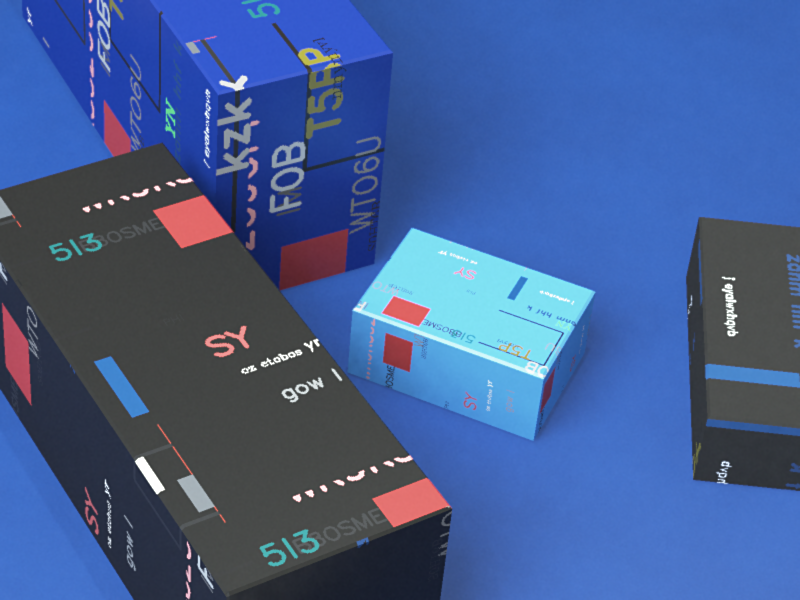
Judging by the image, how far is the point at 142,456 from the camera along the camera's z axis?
600 mm

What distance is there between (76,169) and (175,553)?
150 mm

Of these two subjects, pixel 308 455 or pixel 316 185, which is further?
pixel 316 185

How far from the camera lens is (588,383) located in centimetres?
72.2

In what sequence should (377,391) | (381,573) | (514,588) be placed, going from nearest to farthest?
(381,573)
(514,588)
(377,391)

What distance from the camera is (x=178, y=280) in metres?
0.654

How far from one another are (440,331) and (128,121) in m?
0.145

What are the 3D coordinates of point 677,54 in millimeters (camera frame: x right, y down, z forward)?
(107, -95, 864)

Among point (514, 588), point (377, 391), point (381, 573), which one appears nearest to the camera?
point (381, 573)

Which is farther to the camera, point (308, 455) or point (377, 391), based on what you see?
point (377, 391)

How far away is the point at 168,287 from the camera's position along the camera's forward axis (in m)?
0.652

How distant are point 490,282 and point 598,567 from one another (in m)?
0.103

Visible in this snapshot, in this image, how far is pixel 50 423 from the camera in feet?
2.168

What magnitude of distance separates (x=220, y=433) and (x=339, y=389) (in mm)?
38

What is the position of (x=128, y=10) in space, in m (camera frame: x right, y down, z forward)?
(-0.089, -0.095, 0.732)

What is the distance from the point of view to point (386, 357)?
705 millimetres

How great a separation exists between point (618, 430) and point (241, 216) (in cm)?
13.8

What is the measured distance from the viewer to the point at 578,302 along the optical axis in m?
0.708

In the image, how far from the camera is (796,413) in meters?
0.678

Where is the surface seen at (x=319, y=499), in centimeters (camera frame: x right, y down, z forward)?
(-2.1, 5.3, 59.3)

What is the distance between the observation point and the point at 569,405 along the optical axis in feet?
2.343

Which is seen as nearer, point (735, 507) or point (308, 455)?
point (308, 455)

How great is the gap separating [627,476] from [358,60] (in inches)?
6.06
